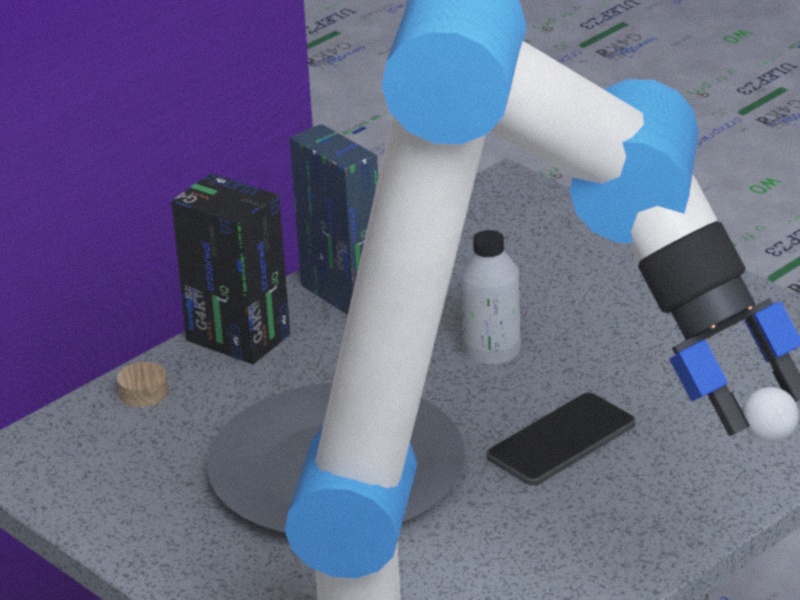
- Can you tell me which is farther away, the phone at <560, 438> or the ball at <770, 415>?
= phone
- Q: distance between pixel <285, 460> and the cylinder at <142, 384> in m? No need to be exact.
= 0.2
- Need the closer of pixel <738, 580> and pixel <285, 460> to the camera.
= pixel <285, 460>
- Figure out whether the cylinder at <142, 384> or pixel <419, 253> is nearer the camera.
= pixel <419, 253>
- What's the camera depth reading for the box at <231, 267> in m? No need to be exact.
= 2.6
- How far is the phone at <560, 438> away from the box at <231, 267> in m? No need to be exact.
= 0.4
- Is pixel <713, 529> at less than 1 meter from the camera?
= Nope.
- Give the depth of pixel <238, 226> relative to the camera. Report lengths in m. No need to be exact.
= 2.6
